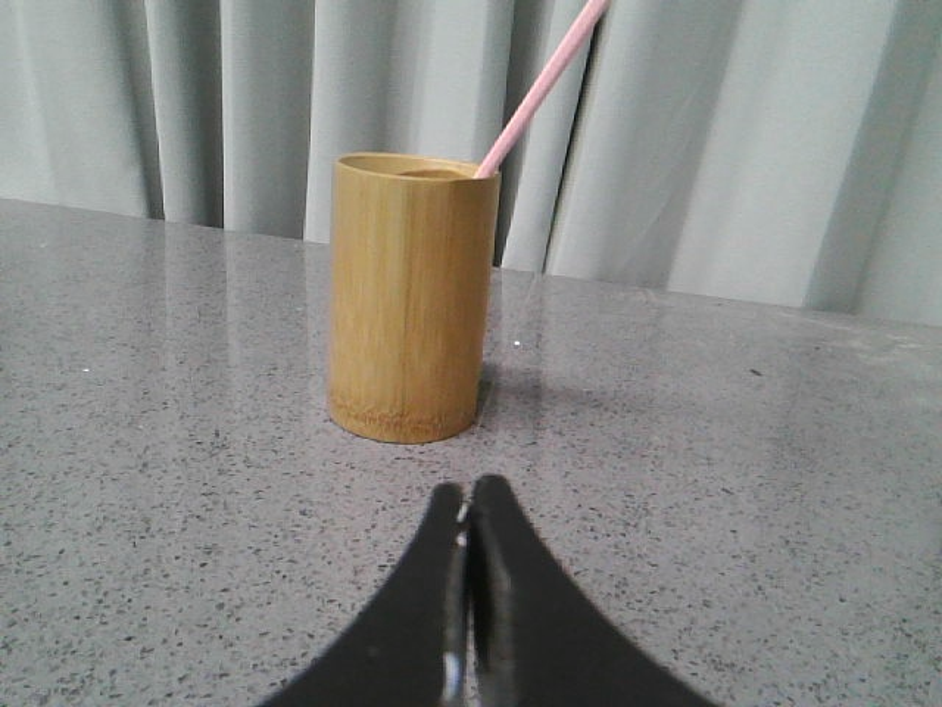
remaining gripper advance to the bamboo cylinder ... 8in
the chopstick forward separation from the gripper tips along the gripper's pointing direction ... 9in
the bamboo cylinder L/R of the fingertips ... left
